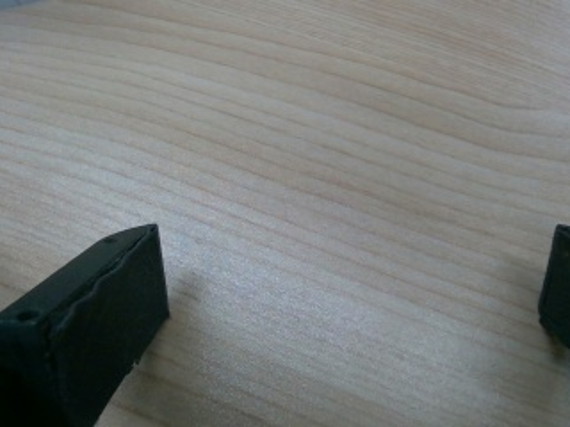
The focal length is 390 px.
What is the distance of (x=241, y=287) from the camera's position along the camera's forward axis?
98mm

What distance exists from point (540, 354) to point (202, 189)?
96mm

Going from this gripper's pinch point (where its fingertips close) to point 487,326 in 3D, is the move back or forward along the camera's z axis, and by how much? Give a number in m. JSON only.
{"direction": "back", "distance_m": 0.023}

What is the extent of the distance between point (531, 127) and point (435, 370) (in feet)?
0.265

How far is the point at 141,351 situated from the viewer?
7.9cm

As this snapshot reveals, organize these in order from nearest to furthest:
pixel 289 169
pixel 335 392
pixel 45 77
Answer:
pixel 335 392 < pixel 289 169 < pixel 45 77

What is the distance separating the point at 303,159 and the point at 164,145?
0.139 ft

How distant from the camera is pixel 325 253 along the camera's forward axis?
0.329ft

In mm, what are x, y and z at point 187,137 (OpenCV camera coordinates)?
(-29, -23, 120)

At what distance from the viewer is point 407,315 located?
9.1cm

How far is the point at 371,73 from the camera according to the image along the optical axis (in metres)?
0.128

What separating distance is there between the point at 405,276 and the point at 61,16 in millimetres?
154

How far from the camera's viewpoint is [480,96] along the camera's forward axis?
0.120m

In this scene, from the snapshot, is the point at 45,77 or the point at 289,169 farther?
the point at 45,77

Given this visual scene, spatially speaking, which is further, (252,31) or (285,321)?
(252,31)

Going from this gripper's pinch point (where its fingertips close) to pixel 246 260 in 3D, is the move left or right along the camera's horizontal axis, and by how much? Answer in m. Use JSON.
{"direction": "left", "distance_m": 0.028}

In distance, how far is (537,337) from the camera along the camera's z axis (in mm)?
86

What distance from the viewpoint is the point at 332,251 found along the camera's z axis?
0.100m

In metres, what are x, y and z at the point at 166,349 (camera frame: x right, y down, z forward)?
(-0.027, 0.032, 0.092)

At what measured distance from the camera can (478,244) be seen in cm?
9.8

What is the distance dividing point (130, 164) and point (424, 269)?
88 mm

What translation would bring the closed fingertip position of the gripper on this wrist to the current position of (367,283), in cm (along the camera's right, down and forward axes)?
(0.2, 0.9, -1.5)

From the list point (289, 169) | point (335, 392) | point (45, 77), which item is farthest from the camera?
point (45, 77)

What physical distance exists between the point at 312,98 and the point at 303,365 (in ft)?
0.265

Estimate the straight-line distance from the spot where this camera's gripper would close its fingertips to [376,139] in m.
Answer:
0.033

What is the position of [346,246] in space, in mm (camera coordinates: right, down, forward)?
(16, 9, 101)

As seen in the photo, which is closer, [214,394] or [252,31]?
[214,394]
